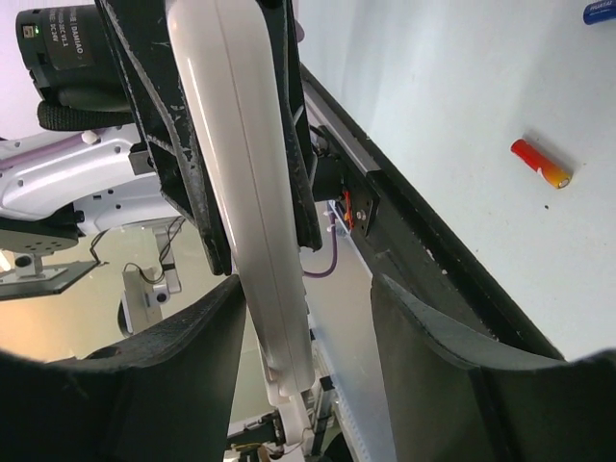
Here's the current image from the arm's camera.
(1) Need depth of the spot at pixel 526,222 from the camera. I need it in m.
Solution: around 0.268 m
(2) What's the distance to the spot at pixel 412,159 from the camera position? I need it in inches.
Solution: around 15.4 in
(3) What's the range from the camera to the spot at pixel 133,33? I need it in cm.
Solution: around 11.3 cm
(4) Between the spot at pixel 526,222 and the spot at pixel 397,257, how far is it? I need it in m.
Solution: around 0.189 m
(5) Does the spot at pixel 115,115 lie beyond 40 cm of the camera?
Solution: no
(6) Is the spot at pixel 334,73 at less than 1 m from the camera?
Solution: yes
